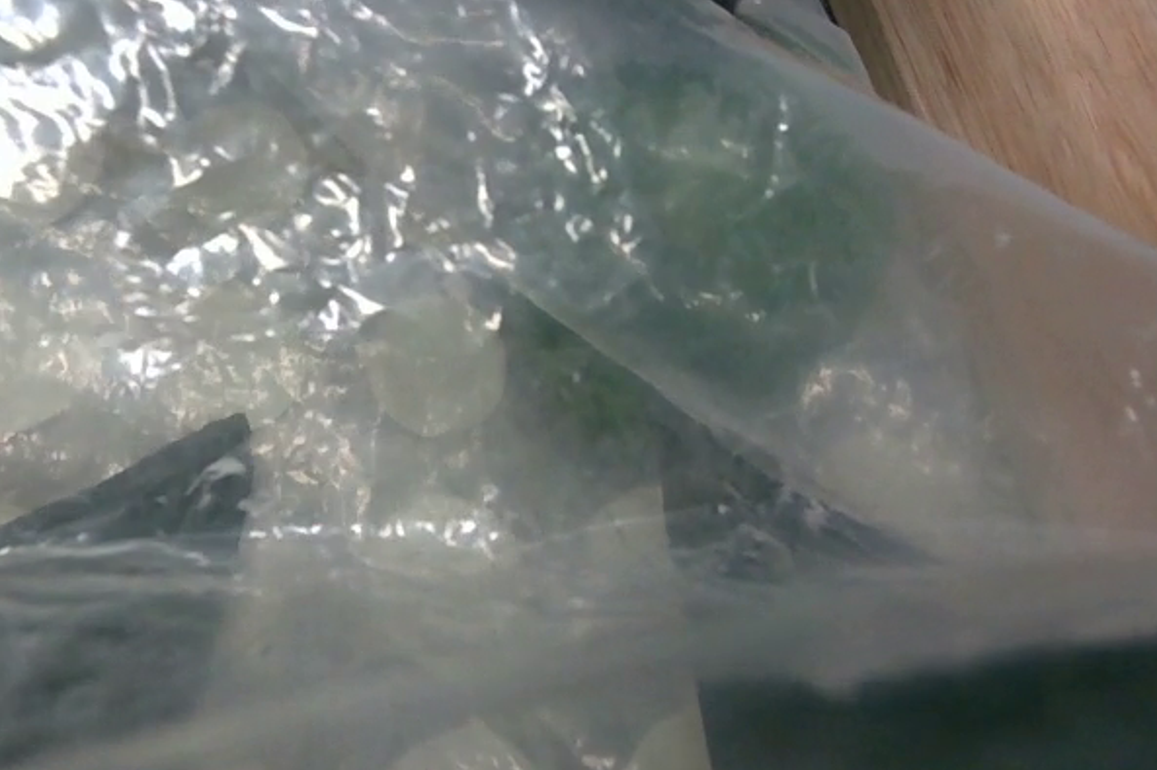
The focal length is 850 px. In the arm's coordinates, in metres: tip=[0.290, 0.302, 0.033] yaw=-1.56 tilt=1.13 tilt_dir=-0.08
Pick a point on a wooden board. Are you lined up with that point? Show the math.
Wooden board: at (1062, 2)
Going straight down, the gripper lands at: (443, 448)
Offset right in the picture ≈ 0.158 m
Offset up in the picture ≈ 0.117 m
Picture right, in the arm's axes = (cos(yaw), sin(yaw)) = (cos(-1.56), sin(-1.56)) = (0.011, -1.000)
Picture up, in the arm's axes = (-sin(yaw), cos(yaw)) = (1.000, 0.011)
Move = offset right × picture right + offset up × picture up = 0.158 × (0.011, -1.000) + 0.117 × (1.000, 0.011) = (0.119, -0.157) m
Target = tip + move = (0.290, 0.302) + (0.119, -0.157) = (0.409, 0.145) m
Length of the move = √(0.119² + (-0.157)²) = 0.197 m
Lined up (within 0.02 m)? 0.197 ≥ 0.02, so no
